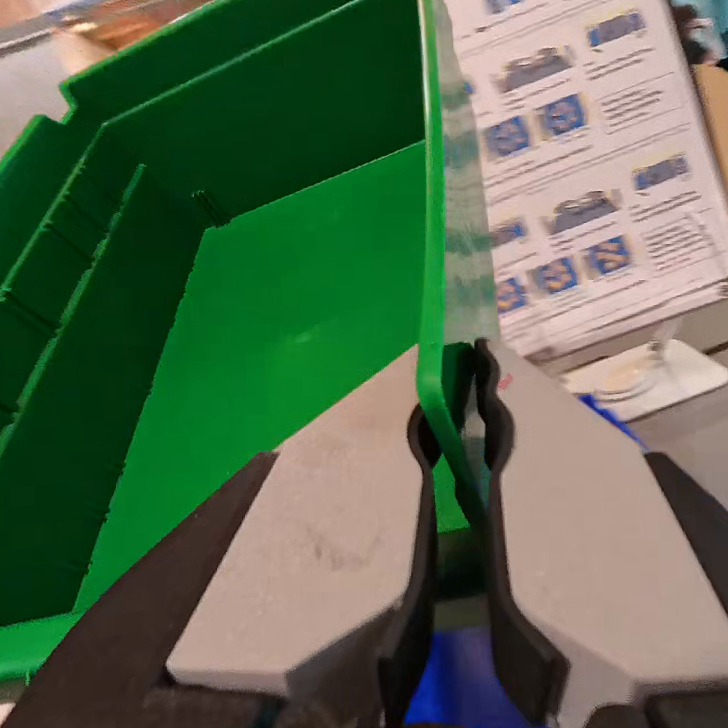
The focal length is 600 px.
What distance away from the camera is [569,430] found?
95 mm

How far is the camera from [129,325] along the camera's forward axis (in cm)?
31.5

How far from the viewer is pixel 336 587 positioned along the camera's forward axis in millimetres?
74

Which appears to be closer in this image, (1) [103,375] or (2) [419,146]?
(1) [103,375]

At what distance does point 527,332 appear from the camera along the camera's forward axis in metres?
0.600

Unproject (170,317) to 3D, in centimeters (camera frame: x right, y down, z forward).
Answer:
(-9.6, -2.3, 33.9)

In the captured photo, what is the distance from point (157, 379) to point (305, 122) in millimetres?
156

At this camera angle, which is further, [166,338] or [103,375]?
[166,338]

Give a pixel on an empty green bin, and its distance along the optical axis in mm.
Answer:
(291, 267), 322 mm

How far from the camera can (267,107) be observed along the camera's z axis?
339 mm

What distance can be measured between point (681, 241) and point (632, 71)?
0.174 meters

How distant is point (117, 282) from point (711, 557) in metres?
0.303

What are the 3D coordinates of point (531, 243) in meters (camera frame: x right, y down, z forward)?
(0.175, -0.123, 0.603)

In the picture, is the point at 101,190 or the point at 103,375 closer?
the point at 103,375

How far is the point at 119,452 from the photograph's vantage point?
28.5cm

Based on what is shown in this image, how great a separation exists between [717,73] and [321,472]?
0.670m

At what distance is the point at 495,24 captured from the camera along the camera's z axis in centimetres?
59.7

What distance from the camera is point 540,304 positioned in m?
0.601
